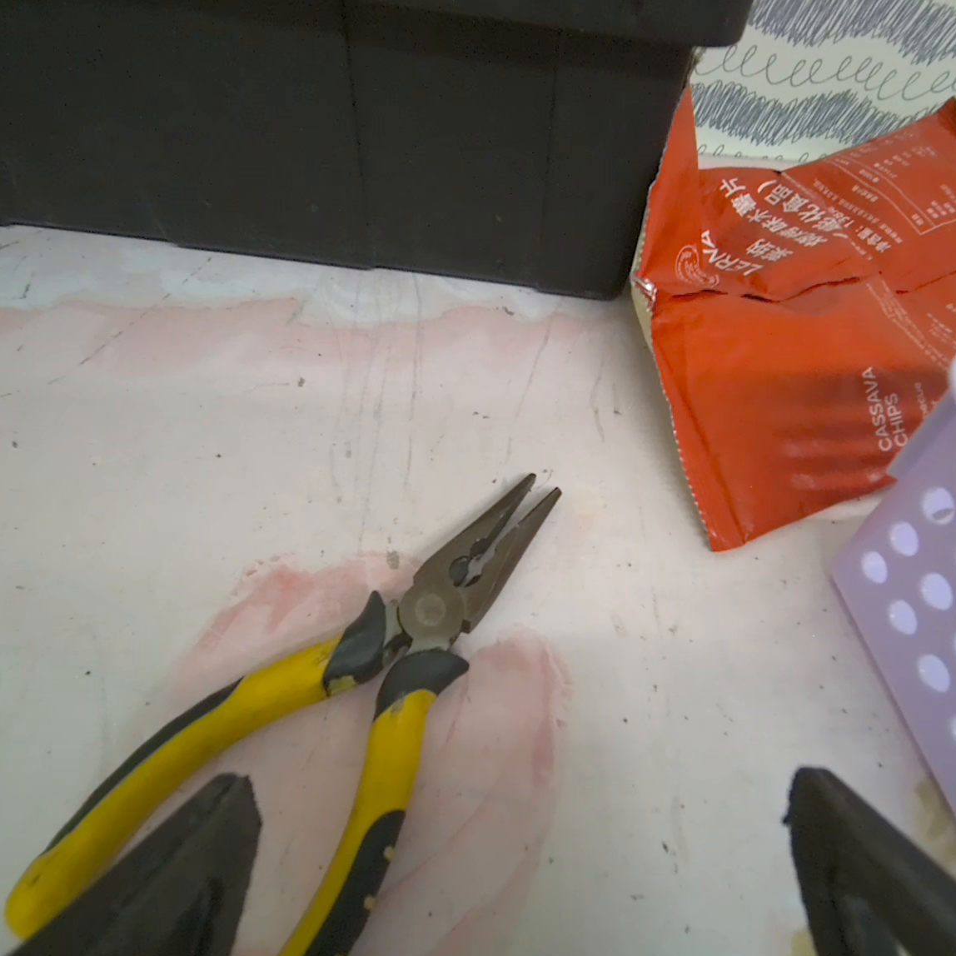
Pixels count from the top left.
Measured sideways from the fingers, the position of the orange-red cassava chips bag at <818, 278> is 12.8 cm to the right.
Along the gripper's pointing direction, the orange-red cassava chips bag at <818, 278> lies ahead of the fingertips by 19.2 cm.
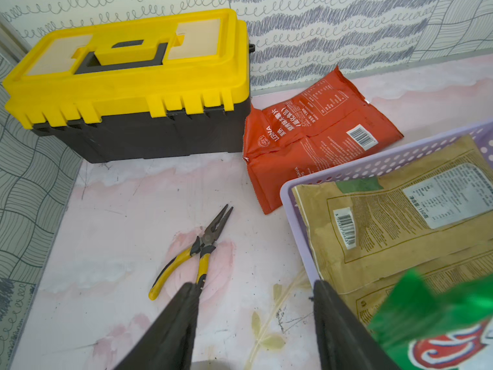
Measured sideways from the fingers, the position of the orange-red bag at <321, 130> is 12.6 cm to the right.
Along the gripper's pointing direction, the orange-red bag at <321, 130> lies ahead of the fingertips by 34.2 cm.
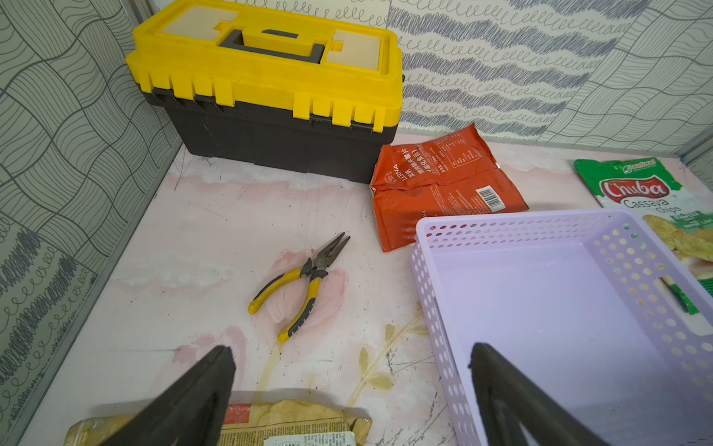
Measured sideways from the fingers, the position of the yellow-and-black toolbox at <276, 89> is 9.5 cm to the left.
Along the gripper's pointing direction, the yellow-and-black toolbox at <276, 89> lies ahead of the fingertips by 28.5 cm.
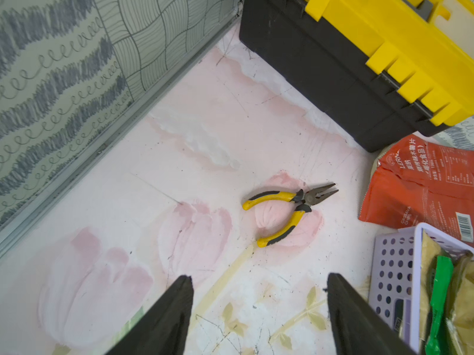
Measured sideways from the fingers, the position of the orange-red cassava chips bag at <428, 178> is 32.7 cm to the right.
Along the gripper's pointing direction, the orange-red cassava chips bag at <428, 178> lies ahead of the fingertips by 27.7 cm.
